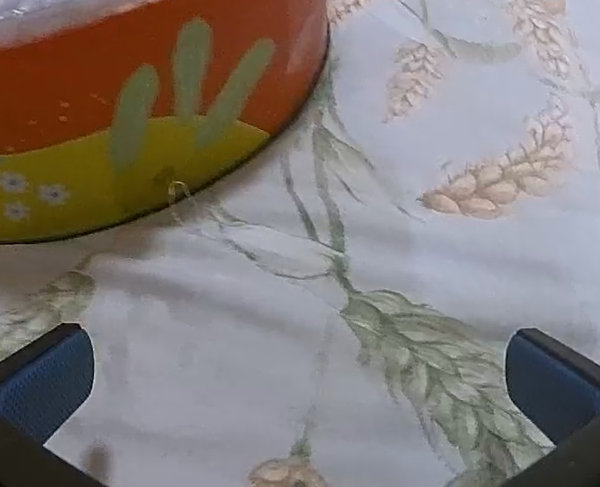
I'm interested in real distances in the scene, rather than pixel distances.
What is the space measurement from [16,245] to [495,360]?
0.171 metres

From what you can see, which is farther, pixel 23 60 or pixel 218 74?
pixel 218 74

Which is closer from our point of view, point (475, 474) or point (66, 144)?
point (475, 474)

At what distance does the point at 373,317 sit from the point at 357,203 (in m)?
0.048

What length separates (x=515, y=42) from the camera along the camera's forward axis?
290 mm

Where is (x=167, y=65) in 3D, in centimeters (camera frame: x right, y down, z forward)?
(-4.2, -5.6, 20.0)

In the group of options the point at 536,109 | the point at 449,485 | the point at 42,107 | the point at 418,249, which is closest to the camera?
the point at 449,485

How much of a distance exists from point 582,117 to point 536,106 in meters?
0.021

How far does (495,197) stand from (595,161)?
0.050 m

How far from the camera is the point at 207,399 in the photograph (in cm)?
18.3

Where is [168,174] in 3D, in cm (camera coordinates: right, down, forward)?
(-4.7, -2.4, 23.1)

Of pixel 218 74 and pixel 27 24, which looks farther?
pixel 218 74

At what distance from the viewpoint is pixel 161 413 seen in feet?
0.593

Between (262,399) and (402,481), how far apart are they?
46 mm

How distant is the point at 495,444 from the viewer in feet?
0.560

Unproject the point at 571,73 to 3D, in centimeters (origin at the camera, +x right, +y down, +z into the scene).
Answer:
(12.5, -7.6, 27.5)

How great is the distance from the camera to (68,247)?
0.225 meters

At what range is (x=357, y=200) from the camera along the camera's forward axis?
9.10 inches

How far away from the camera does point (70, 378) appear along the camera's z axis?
117mm

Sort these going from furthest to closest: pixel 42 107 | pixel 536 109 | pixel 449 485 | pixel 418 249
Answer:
1. pixel 536 109
2. pixel 418 249
3. pixel 42 107
4. pixel 449 485

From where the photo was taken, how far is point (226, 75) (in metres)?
0.220

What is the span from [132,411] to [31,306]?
0.187 feet

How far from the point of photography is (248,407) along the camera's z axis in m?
0.181
